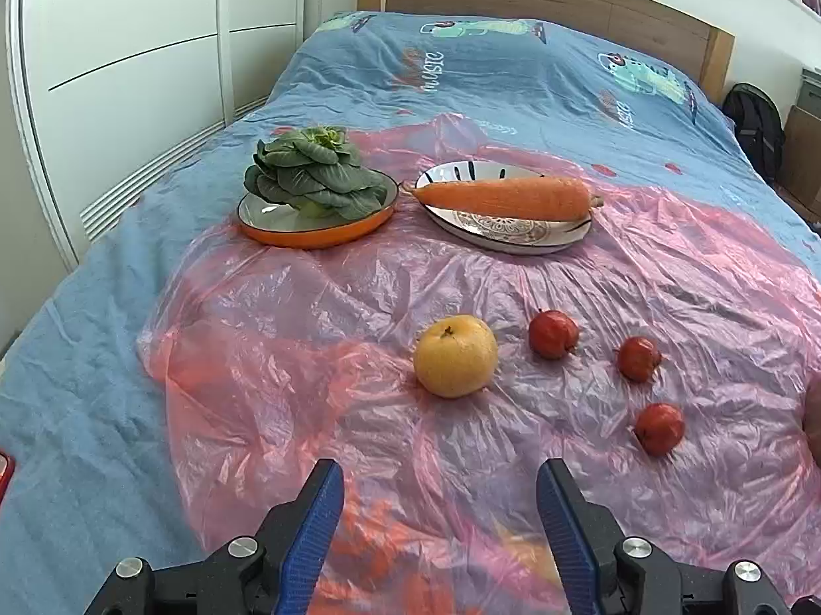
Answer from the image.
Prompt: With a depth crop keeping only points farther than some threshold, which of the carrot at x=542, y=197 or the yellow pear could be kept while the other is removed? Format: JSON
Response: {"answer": "the carrot"}

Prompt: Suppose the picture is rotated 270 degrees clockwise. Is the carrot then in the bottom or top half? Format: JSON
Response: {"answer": "top"}

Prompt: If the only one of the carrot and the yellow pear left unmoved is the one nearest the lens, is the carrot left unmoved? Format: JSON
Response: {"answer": "no"}

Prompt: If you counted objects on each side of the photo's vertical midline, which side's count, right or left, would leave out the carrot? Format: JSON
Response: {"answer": "left"}

